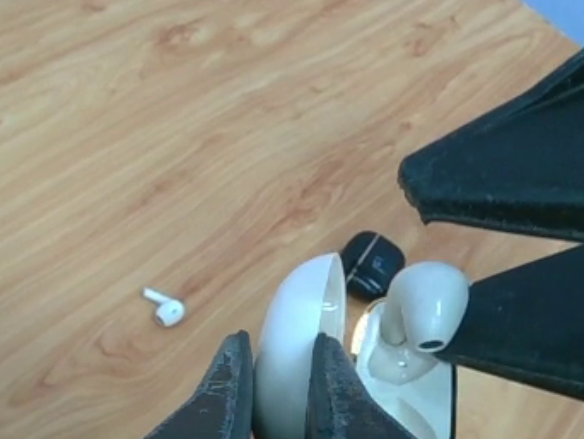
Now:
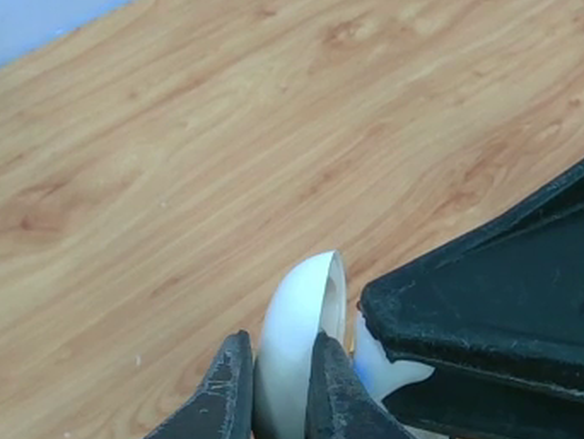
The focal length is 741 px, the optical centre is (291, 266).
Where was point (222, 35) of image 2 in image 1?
[44, 26]
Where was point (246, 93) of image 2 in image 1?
[71, 91]
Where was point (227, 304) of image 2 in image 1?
[46, 326]
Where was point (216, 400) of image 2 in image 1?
on the gripper
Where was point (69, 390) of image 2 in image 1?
out of view
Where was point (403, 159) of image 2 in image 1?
[240, 172]
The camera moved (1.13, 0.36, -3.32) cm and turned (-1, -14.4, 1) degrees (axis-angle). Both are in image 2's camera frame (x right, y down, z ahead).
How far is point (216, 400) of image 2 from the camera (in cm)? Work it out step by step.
Same point in image 1: it moves with the camera, so can't triangulate
Depth ≈ 10.6 cm
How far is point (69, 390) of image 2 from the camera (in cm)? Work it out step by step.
Same point in image 1: out of view, so can't triangulate
Depth ≈ 47.6 cm
